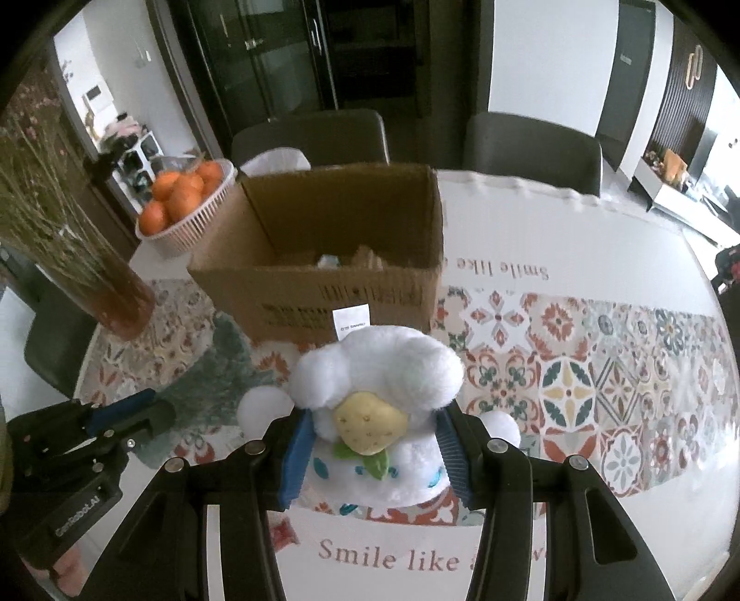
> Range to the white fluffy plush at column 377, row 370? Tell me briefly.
10.0 centimetres, roughly.
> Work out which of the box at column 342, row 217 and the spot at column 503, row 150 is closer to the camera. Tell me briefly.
Going with the box at column 342, row 217.
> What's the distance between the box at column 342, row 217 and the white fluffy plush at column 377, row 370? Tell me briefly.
Roughly 27.8 centimetres.
